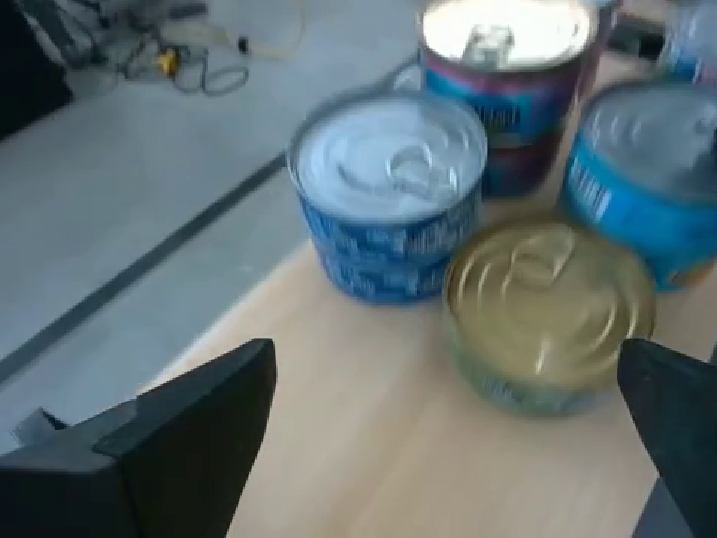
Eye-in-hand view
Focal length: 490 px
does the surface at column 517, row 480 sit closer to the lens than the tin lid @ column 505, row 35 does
yes
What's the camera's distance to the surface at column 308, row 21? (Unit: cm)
roughly 241.6 centimeters
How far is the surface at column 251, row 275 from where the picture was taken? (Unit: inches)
roughly 59.3 inches
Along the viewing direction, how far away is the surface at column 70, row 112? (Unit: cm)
roughly 214.2 centimeters
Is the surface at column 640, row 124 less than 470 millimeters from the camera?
yes
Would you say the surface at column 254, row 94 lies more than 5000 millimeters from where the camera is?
no
